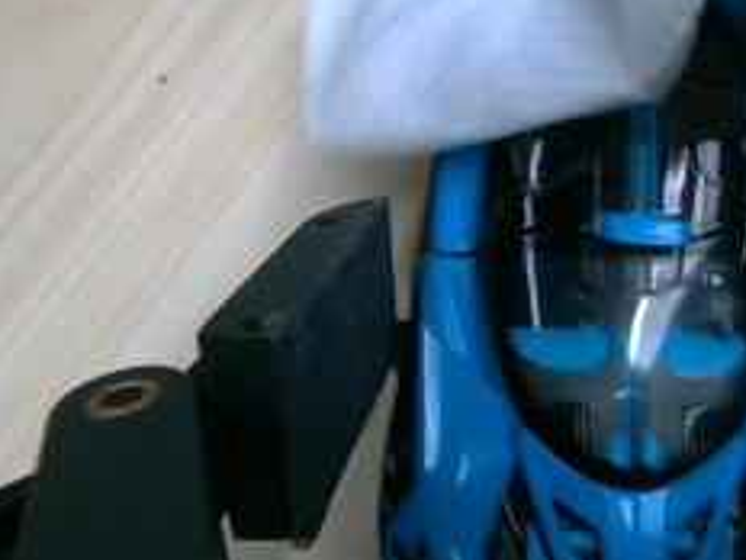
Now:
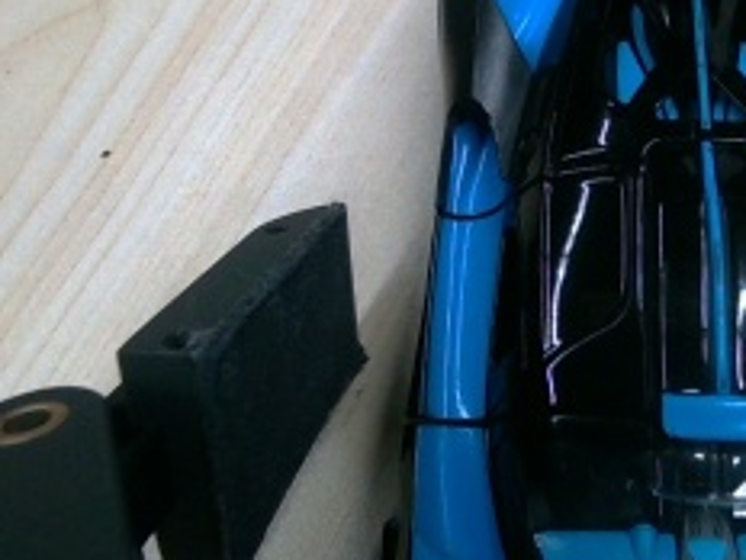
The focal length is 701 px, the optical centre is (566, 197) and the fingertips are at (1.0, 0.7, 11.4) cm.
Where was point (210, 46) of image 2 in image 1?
[250, 4]
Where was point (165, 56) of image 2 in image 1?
[212, 9]
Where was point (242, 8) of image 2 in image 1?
out of view
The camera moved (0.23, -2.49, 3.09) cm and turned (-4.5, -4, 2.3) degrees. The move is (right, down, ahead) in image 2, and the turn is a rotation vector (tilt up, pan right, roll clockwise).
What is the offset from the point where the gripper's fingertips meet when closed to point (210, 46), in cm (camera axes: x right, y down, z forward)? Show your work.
In image 1: (250, 4)
Lens distortion: small
Without the rotation = (250, 4) rotated by (4.5, 4, -2.3) degrees = (292, -38)
Parallax in y = -38 − 46 = -84 px
Pixels from centre = -38 − 197 = -235 px
Depth = (focal length × move down − pixels from centre × move ahead) ÷ parallax = (701 × (-2.49) − (-235) × 3.09) ÷ (-84) = (-1745.49 − (-726.15)) ÷ (-84) = -1019.34 ÷ (-84) = 12.1 cm
Right of the camera = (x − centre x) × depth ÷ focal length = (210 − 566) × 12.1 ÷ 701 = -6.1 cm
Down from the camera = (y − centre y) × depth ÷ focal length = (46 − 197) × 12.1 ÷ 701 = -2.6 cm
Offset = (right, down, depth) − fingertips = (-6.1, -2.6, 12.1) − (1.0, 0.7, 11.4) = (-7.1, -3.3, 0.7) cm
Between the fingers? no
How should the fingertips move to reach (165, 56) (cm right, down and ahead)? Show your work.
In image 1: (212, 9)
Lens distortion: small
Without the rotation = (212, 9) rotated by (4.5, 4, -2.3) degrees = (256, -31)
Parallax in x = 256 − 165 = 91 px
Pixels from centre = 256 − 566 = -310 px
Depth = (focal length × move right − pixels from centre × move ahead) ÷ parallax = (701 × 0.23 − (-310) × 3.09) ÷ 91 = (161.23 − (-957.9)) ÷ 91 = 1119.13 ÷ 91 = 12.3 cm
Right of the camera = (x − centre x) × depth ÷ focal length = (165 − 566) × 12.3 ÷ 701 = -7.0 cm
Down from the camera = (y − centre y) × depth ÷ focal length = (56 − 197) × 12.3 ÷ 701 = -2.5 cm
Offset = (right, down, depth) − fingertips = (-7.0, -2.5, 12.3) − (1.0, 0.7, 11.4) = (-8.0, -3.2, 0.9) cm
Between the fingers? no
